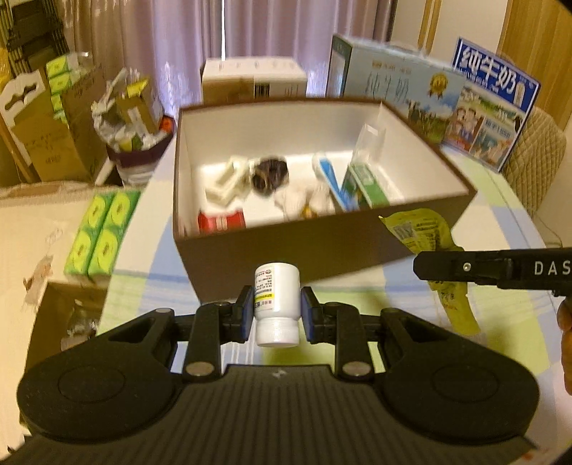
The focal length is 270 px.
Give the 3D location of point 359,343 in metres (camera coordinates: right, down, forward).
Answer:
(0.022, 0.033, 0.074)

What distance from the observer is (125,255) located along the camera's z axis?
307mm

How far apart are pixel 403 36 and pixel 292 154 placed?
1001mm

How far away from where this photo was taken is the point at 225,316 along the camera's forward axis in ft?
0.342

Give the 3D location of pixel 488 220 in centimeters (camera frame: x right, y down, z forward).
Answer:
(39.1, -2.1, 41.0)

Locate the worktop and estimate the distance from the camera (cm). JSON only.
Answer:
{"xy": [501, 322], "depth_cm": 27.8}

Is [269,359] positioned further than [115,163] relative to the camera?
No

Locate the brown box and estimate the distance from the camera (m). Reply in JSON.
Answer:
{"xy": [286, 247], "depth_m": 0.234}

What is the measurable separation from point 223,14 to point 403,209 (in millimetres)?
1303

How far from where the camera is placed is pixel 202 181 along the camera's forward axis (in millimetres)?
401

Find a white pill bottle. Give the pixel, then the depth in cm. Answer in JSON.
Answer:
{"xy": [277, 304], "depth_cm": 13.2}

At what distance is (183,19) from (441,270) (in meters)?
1.501

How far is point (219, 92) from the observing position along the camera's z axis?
1.284 ft

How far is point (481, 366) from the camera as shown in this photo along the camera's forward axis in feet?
0.168

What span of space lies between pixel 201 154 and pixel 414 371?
41.7cm

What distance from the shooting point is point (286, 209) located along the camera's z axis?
1.071ft

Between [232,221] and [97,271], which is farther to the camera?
[97,271]

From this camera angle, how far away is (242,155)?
16.77 inches

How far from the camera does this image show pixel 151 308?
267mm

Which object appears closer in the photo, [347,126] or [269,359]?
[269,359]
